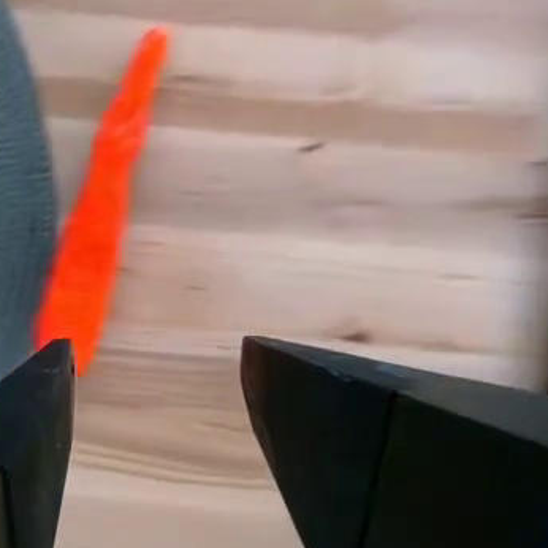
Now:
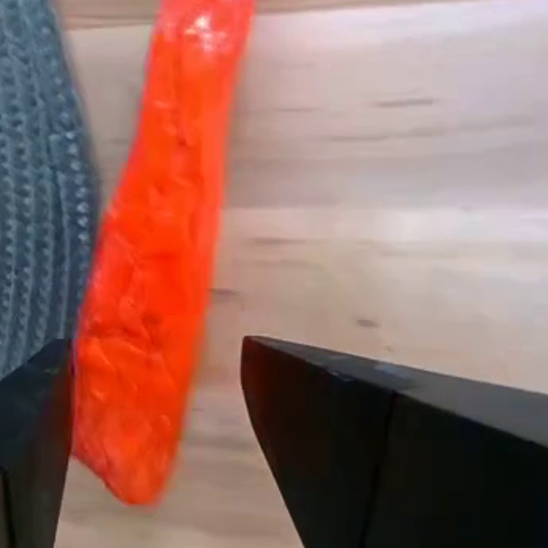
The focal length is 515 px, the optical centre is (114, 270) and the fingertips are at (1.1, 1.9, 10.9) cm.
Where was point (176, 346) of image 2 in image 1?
[98, 296]
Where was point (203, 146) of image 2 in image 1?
[119, 194]
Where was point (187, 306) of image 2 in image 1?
[106, 276]
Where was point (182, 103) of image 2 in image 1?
[110, 171]
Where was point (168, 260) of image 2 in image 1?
[96, 250]
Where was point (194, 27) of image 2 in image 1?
[118, 133]
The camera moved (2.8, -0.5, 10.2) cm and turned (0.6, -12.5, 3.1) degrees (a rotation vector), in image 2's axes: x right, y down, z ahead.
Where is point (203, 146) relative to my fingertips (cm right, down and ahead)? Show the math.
Match in image 1: (119, 194)
Lens distortion: small
Corrected for the turn = (119, 194) rotated by (-0.6, 12.5, -3.1) degrees = (229, 194)
Disparity in y = 194 - 146 = 48 px
Pixels from centre = 194 - 270 = -76 px
Depth = (focal length * move down - pixels from centre * move ahead) / disparity = (515 * (-0.5) - (-76) * 10.2) / 48 = (-257.5 - (-775.2)) / 48 = 517.7 / 48 = 10.8 cm
Right of the camera = (x - centre x) * depth / focal length = (203 - 114) * 10.8 / 515 = 1.9 cm
Down from the camera = (y - centre y) * depth / focal length = (146 - 270) * 10.8 / 515 = -2.6 cm
From the fingertips = (right, down, depth) - fingertips = (1.9, -2.6, 10.8) - (1.1, 1.9, 10.9) = (0.8, -4.5, -0.1) cm
Between the fingers? no
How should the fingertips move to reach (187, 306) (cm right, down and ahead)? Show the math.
Match in image 1: (106, 276)
Lens distortion: small
Corrected for the turn = (106, 276) rotated by (-0.6, 12.5, -3.1) degrees = (220, 279)
Disparity in x = 220 - 187 = 33 px
Pixels from centre = 220 - 114 = 106 px
Depth = (focal length * move right - pixels from centre * move ahead) / disparity = (515 * 2.8 - 106 * 10.2) / 33 = (1442 - 1081.2) / 33 = 360.8 / 33 = 10.9 cm
Right of the camera = (x - centre x) * depth / focal length = (187 - 114) * 10.9 / 515 = 1.5 cm
Down from the camera = (y - centre y) * depth / focal length = (306 - 270) * 10.9 / 515 = 0.8 cm
From the fingertips = (right, down, depth) - fingertips = (1.5, 0.8, 10.9) - (1.1, 1.9, 10.9) = (0.4, -1.1, 0.0) cm
Between the fingers? maybe
